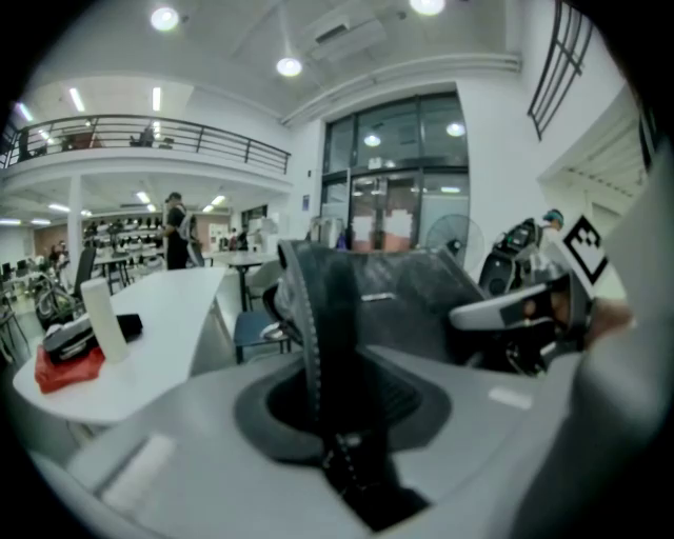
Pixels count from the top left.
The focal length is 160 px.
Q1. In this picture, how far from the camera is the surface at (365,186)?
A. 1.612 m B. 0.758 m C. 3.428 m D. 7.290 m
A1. C

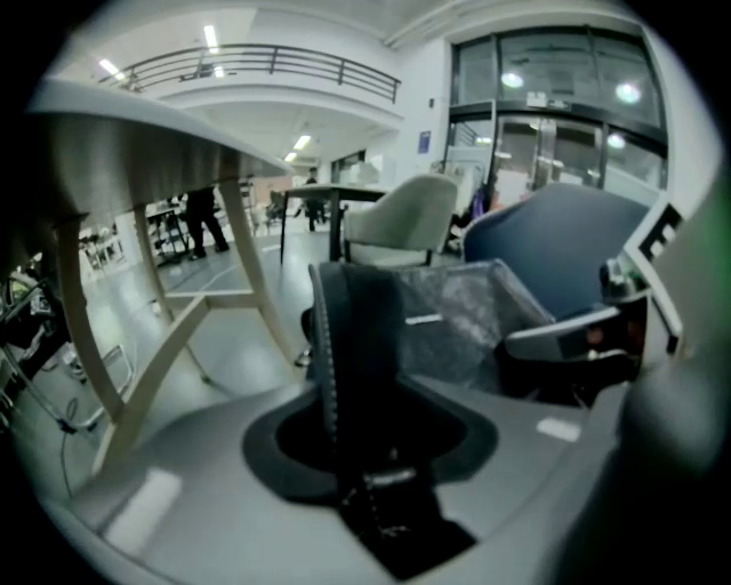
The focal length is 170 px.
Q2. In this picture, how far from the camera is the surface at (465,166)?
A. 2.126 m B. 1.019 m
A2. A

